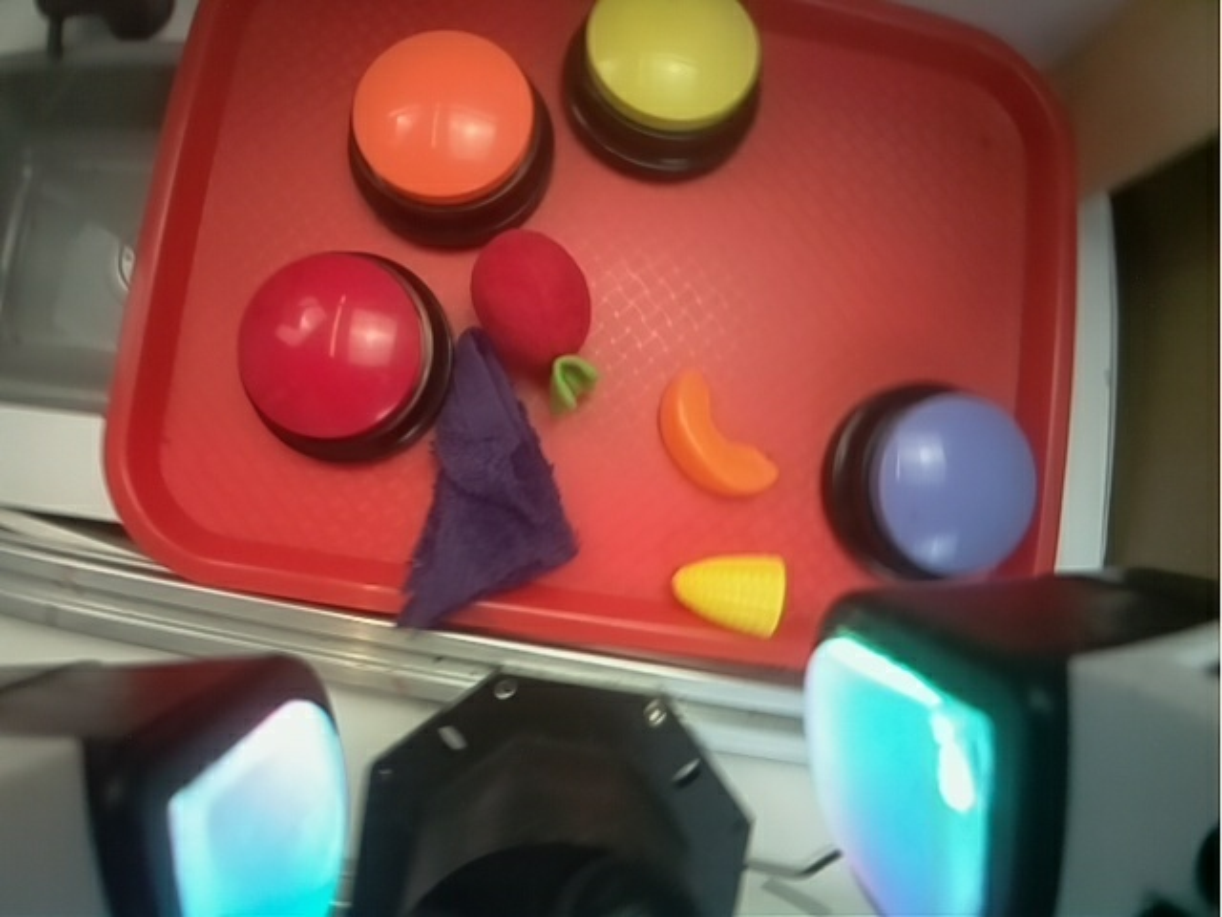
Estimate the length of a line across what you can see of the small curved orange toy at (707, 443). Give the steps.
True span ≈ 5.6 cm
Edge pixels: (665, 392), (750, 495)
Span in the image = √((750 - 665)² + (495 - 392)²) = 134 px
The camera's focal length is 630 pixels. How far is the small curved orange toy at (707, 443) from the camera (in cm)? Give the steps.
Depth = focal length · true span / span in the image = 630 · 5.6 / 134 = 26.3 cm
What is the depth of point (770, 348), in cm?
27.3
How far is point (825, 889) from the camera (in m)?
0.259
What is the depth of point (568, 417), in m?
0.268
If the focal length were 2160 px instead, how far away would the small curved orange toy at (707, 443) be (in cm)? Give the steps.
Depth = focal length · true span / span in the image = 2160 · 5.6 / 134 = 90.3 cm
